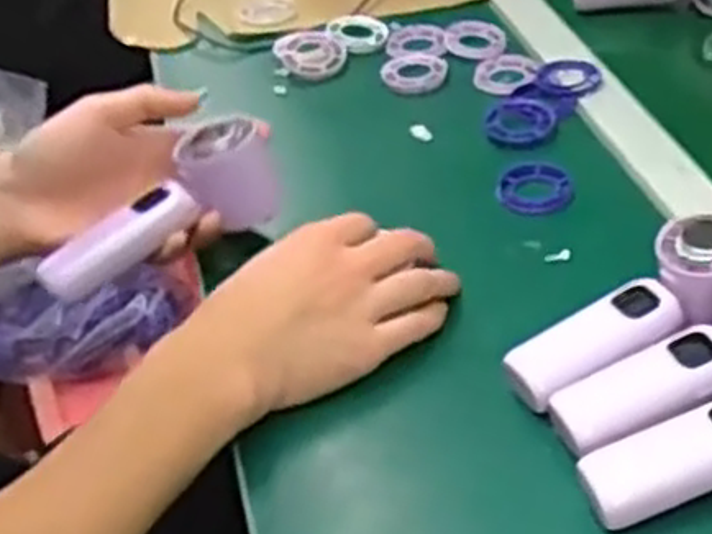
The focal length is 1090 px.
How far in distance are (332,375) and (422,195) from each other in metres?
0.201

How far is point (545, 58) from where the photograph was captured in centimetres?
89.3

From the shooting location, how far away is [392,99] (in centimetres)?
87.7

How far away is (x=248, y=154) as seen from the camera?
702 mm

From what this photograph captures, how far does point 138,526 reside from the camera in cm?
51.7

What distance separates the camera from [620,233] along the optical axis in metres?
0.689

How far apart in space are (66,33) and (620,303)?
1303 mm

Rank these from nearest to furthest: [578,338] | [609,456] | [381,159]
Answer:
[609,456] → [578,338] → [381,159]

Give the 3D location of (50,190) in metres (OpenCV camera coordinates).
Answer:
(-0.188, -0.047, 0.720)

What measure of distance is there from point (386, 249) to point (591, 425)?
6.25 inches

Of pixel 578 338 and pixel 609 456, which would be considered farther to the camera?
pixel 578 338

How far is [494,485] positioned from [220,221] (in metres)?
0.263

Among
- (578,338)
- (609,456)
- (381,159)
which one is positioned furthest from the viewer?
(381,159)

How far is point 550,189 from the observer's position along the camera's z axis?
2.408 feet

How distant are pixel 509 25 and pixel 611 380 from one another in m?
0.484

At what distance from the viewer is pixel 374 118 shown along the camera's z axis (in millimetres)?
860

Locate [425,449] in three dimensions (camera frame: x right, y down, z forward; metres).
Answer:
(0.037, 0.095, 0.565)

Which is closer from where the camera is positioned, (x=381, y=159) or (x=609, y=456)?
(x=609, y=456)

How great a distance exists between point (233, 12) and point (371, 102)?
22.5 cm

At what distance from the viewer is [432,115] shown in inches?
33.43

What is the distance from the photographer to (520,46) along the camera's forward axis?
0.921 meters

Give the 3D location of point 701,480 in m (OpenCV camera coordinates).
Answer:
(0.160, 0.100, 0.486)
